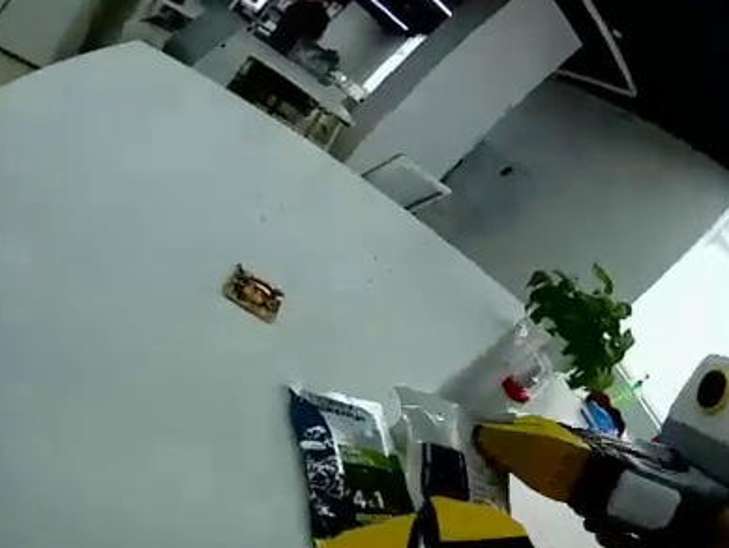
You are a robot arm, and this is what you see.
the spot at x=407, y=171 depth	134 centimetres.
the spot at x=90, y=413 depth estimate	20 centimetres.
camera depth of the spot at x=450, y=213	372 centimetres.
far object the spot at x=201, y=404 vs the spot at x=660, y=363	The spot at x=660, y=363.
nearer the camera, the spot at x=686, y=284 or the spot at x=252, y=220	The spot at x=252, y=220.
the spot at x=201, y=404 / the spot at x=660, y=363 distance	262 centimetres.
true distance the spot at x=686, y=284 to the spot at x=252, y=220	267 centimetres.
